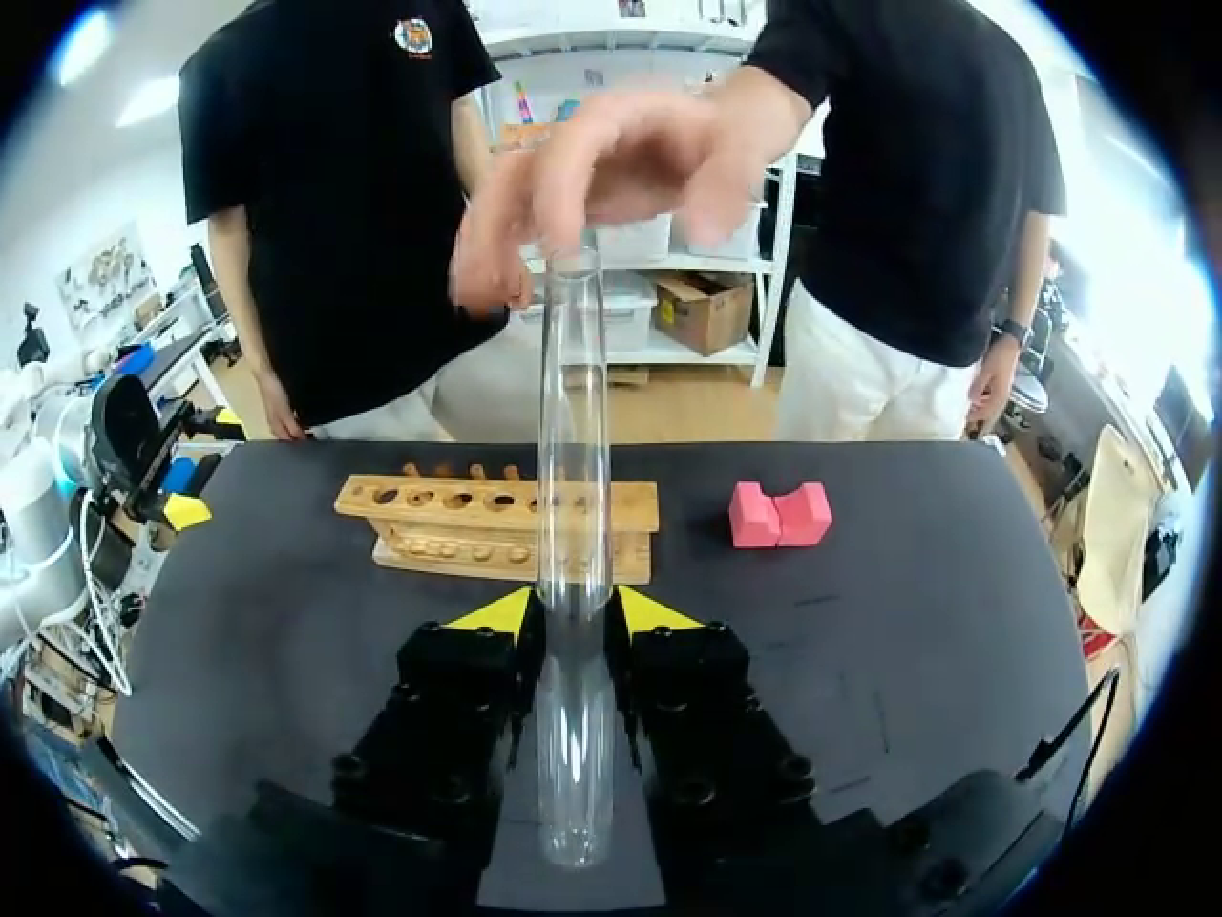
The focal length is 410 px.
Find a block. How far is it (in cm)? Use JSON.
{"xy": [753, 514], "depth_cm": 29.9}
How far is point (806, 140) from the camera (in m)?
1.20
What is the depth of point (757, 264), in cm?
128.3
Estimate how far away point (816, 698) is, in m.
0.22
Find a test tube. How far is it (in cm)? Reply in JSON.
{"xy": [575, 702], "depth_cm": 9.1}
